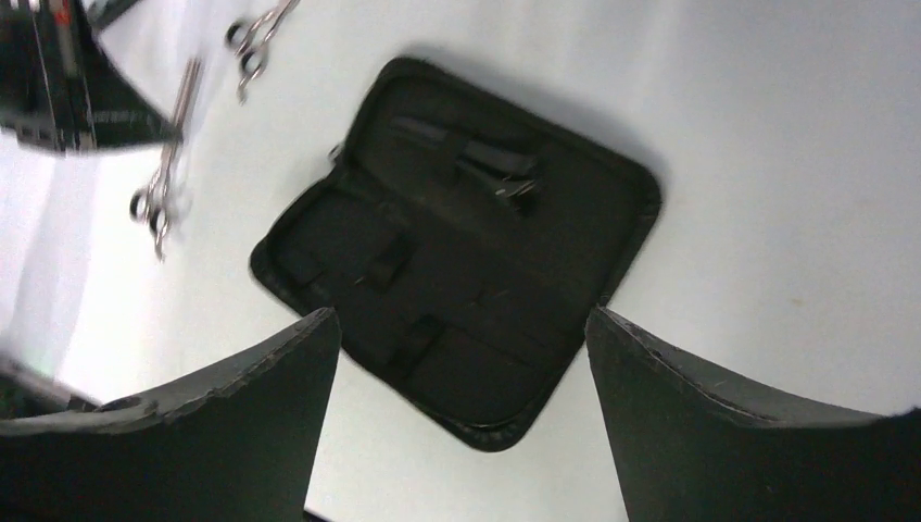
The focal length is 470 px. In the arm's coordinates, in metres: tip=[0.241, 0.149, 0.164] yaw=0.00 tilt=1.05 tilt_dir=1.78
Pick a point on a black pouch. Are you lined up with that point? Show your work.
Black pouch: pixel (468, 231)
Spot straight below the gripper: (546, 318)
Error right in the picture ~ -0.047 m
Error up in the picture ~ 0.056 m
Picture right, in the arm's axes = (cos(yaw), sin(yaw)) = (cos(0.00), sin(0.00)) = (1.000, 0.000)
Picture up, in the arm's axes = (-sin(yaw), cos(yaw)) = (0.000, 1.000)
Move = error right * picture right + error up * picture up = -0.047 * (1.000, 0.000) + 0.056 * (0.000, 1.000) = (-0.047, 0.056) m
Goal = tip + move = (0.241, 0.149) + (-0.047, 0.056) = (0.194, 0.205) m
Length of the move = sqrt((-0.047)**2 + 0.056**2) = 0.073 m
Lined up (within 0.02 m)? 0.073 >= 0.02, so no
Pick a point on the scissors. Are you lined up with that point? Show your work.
Scissors: pixel (248, 46)
Spot straight below the gripper: (546, 318)
Error right in the picture ~ -0.240 m
Error up in the picture ~ 0.225 m
Picture right, in the arm's axes = (cos(yaw), sin(yaw)) = (cos(0.00), sin(0.00)) = (1.000, 0.000)
Picture up, in the arm's axes = (-sin(yaw), cos(yaw)) = (0.000, 1.000)
Move = error right * picture right + error up * picture up = -0.240 * (1.000, 0.000) + 0.225 * (0.000, 1.000) = (-0.240, 0.225) m
Goal = tip + move = (0.241, 0.149) + (-0.240, 0.225) = (0.001, 0.374) m
Length of the move = sqrt((-0.240)**2 + 0.225**2) = 0.329 m
Lined up (within 0.02 m)? 0.329 >= 0.02, so no
